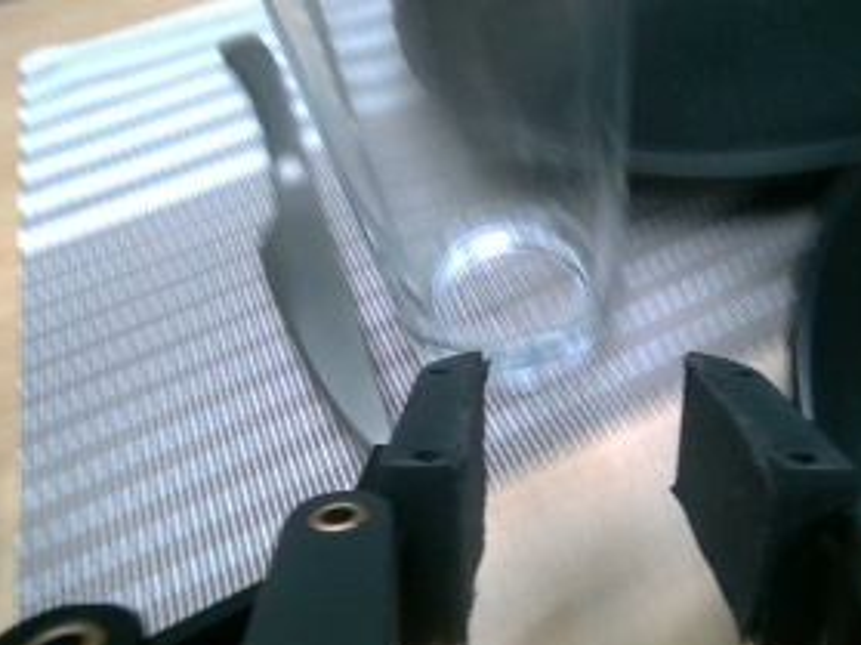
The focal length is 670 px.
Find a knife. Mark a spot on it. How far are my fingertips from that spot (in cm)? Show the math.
Where the fingertips would meet: at (582, 411), depth ≈ 11.2 cm
Knife: at (313, 279), depth ≈ 19.2 cm
Forward = object depth - fingertip depth = 19.2 - 11.2 = 8.0 cm
Right of the fingertips ≈ -7.0 cm
Down from the fingertips ≈ -3.3 cm
Straight-line distance = √(forward² + right² + down²) = √(8.0² + (-7.0)² + (-3.3)²) = 11.1 cm
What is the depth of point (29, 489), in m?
0.162
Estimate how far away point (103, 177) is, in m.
0.248
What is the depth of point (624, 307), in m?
0.178
